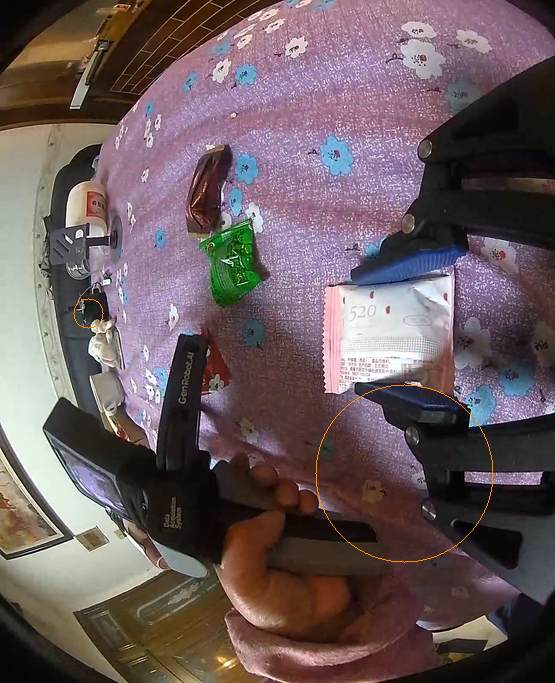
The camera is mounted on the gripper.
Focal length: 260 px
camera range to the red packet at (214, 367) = 212 mm.
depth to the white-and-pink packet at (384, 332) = 106 mm.
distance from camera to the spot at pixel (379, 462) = 144 mm.
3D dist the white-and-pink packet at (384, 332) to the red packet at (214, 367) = 152 mm.
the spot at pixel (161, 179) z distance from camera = 221 mm.
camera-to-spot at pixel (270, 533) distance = 96 mm.
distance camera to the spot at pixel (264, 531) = 95 mm.
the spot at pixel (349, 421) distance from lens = 152 mm.
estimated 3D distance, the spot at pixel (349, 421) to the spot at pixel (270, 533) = 82 mm.
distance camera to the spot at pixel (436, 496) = 62 mm.
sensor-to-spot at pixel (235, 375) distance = 211 mm.
